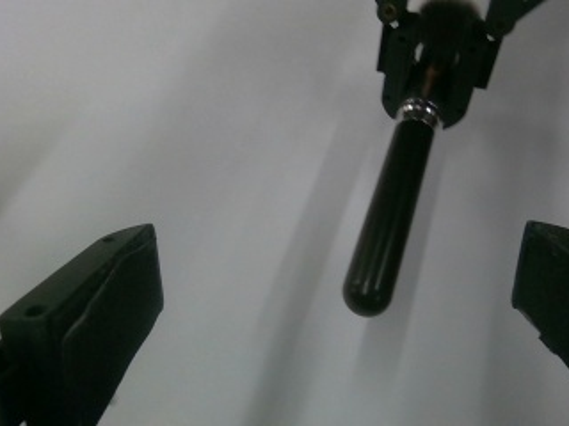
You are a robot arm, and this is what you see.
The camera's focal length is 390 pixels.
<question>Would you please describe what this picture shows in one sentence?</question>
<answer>A black, round-ended handle with a shiny silver band is held by dark gripper jaws at the top, above a plain pale surface, with dark gripper fingers at the left and right edges.</answer>
<question>Given point x=500, y=320 and point x=306, y=118, return the one farther from the camera. Reply in plain English.</question>
<answer>Point x=306, y=118 is more distant.</answer>
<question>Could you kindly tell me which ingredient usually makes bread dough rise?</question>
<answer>Yeast</answer>
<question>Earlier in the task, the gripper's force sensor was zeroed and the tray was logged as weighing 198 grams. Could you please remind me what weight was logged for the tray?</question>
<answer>198 grams</answer>
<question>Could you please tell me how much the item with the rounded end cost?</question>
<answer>The photo can't show its price.</answer>
<question>how far behind the ferrule at x=418, y=110, depth-wise, is point x=162, y=48? [cm] Reply in plain English.</question>
<answer>Something like 10.7 centimeters.</answer>
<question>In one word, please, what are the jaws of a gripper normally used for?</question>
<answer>Grasping</answer>
